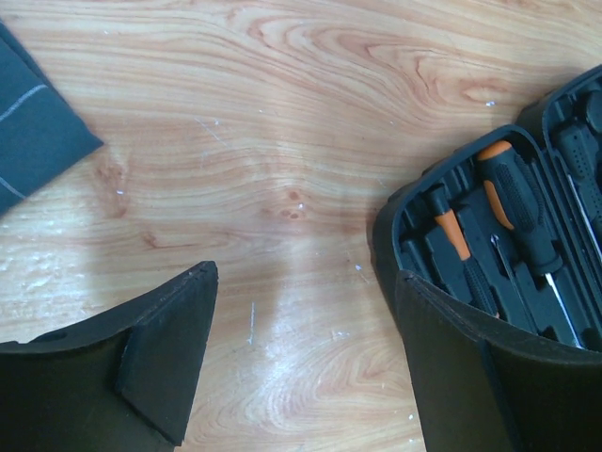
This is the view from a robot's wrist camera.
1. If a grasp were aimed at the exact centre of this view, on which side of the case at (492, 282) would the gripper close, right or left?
left
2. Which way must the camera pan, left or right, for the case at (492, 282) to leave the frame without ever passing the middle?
left
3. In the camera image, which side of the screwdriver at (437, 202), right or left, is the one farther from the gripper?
right
